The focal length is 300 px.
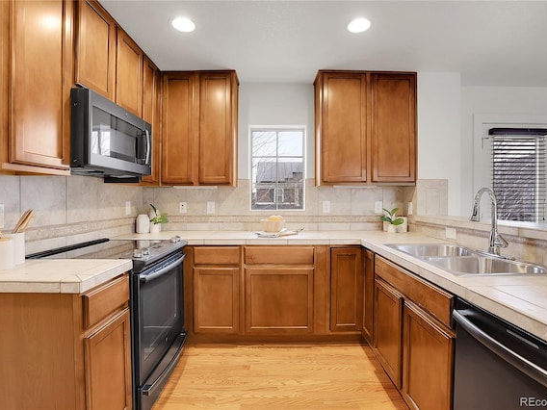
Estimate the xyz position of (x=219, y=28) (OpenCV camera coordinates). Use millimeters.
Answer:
(-379, -1234, 2066)

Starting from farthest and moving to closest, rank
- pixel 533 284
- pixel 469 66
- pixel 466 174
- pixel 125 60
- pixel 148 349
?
1. pixel 466 174
2. pixel 469 66
3. pixel 125 60
4. pixel 148 349
5. pixel 533 284

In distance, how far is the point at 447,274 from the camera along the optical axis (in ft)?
4.24

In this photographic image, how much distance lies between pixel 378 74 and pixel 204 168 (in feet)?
6.04

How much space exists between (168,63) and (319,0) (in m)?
1.45

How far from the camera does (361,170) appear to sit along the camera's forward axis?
2.75 meters

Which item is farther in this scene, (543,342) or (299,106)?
(299,106)

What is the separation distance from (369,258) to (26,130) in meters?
2.19

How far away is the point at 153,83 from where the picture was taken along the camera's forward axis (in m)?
2.62

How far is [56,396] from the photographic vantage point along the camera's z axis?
119 cm

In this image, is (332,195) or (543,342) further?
(332,195)

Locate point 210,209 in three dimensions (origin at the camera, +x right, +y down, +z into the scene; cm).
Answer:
(-65, 5, 304)

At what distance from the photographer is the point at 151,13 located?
1.91m

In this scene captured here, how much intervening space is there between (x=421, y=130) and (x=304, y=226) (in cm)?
144

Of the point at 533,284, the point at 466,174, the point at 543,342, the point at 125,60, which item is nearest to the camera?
the point at 543,342

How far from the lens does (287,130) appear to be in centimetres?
314

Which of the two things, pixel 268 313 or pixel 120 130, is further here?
pixel 268 313

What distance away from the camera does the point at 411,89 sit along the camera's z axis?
9.10 ft

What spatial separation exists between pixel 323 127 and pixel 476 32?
1281 millimetres

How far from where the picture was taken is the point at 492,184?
10.3ft

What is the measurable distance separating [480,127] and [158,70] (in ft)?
10.9

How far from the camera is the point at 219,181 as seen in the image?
2.75 m

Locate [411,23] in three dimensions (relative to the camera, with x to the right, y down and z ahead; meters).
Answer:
(0.94, -1.23, 2.01)
